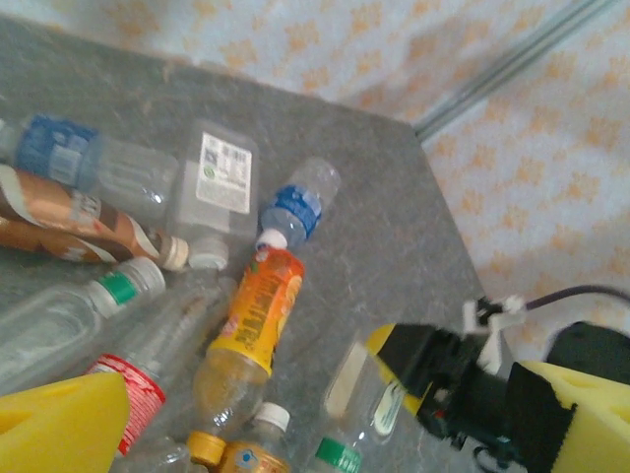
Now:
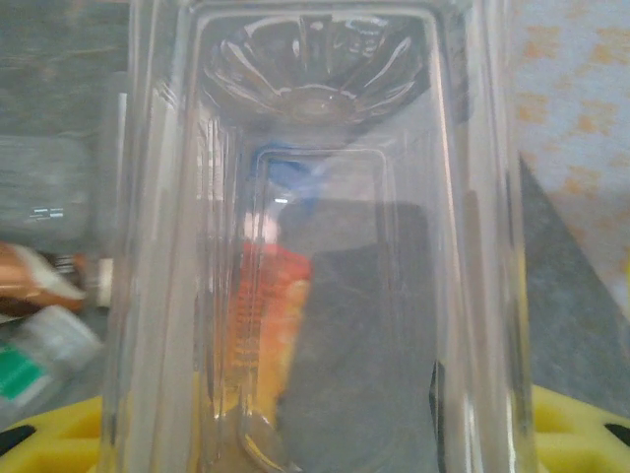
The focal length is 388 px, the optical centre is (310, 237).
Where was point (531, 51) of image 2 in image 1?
[477, 161]
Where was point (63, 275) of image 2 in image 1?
[150, 240]
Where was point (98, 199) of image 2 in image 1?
[180, 197]
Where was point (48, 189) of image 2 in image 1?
[157, 184]
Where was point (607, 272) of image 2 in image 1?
[512, 336]
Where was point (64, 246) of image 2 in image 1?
[152, 222]
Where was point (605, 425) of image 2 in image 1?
on the gripper
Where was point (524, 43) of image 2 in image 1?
[473, 154]
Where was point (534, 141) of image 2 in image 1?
[471, 227]
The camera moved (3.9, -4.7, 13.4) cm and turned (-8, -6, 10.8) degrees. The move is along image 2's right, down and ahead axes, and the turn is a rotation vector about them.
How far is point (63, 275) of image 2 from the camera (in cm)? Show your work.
In image 1: (150, 240)
Lens distortion: small
Without the rotation = (150, 240) rotated by (8, 6, -10.8) degrees = (193, 212)
Disparity in x = 193 - 63 = 130 px
Pixels from centre = 193 - 310 = -117 px
Depth = (focal length × move right - pixels from centre × move ahead) / disparity = (388 × 3.9 - (-117) × 13.4) / 130 = (1513.2 - (-1567.8)) / 130 = 3081 / 130 = 23.7 cm
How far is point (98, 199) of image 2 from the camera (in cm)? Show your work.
In image 1: (180, 197)
Lens distortion: small
Without the rotation = (180, 197) rotated by (8, 6, -10.8) degrees = (211, 165)
Disparity in x = 211 - 98 = 113 px
Pixels from centre = 211 - 310 = -99 px
Depth = (focal length × move right - pixels from centre × move ahead) / disparity = (388 × 3.9 - (-99) × 13.4) / 113 = (1513.2 - (-1326.6)) / 113 = 2839.8 / 113 = 25.1 cm
